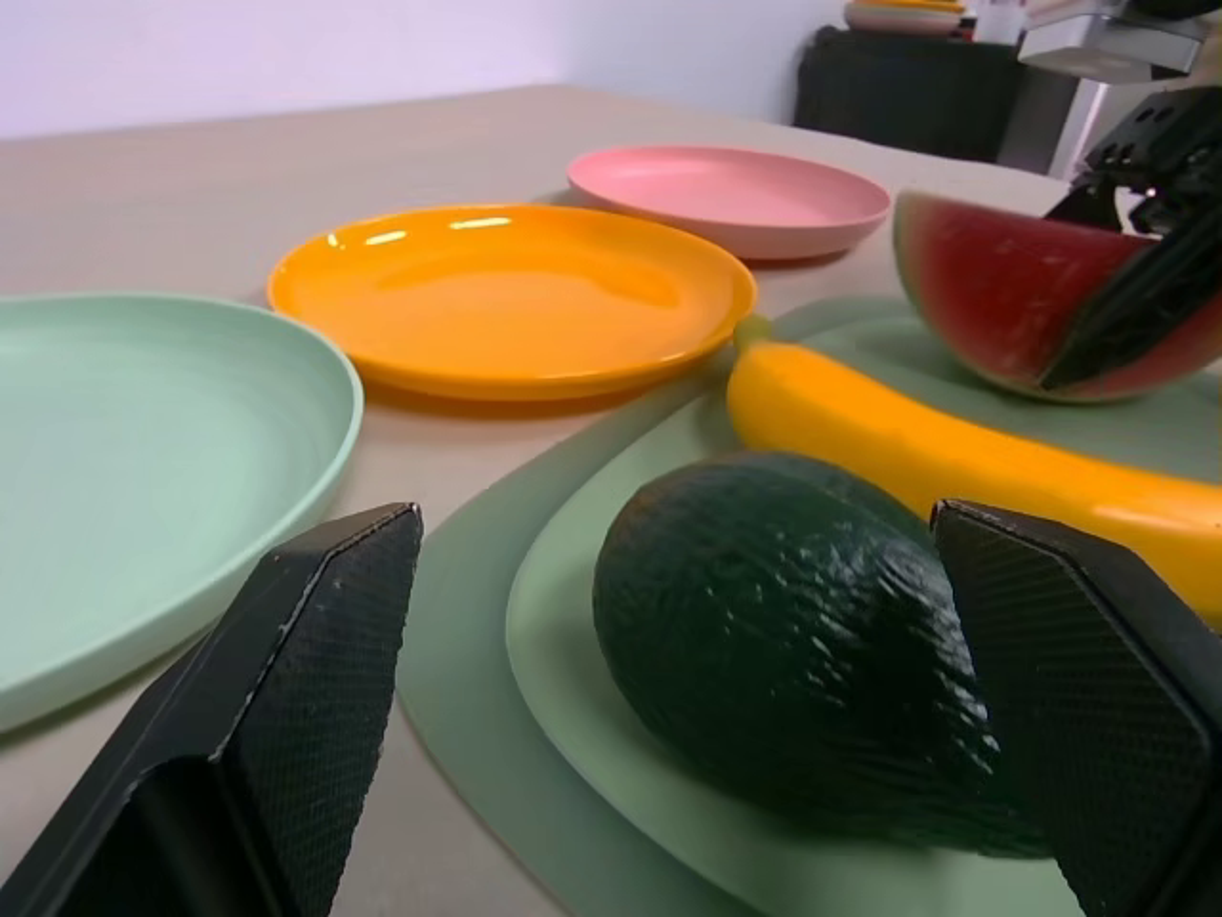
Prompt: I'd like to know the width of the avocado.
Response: 44 mm

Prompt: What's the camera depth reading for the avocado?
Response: 100 mm

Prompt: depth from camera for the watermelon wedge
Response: 233 mm

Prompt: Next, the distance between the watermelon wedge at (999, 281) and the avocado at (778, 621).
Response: 183 mm

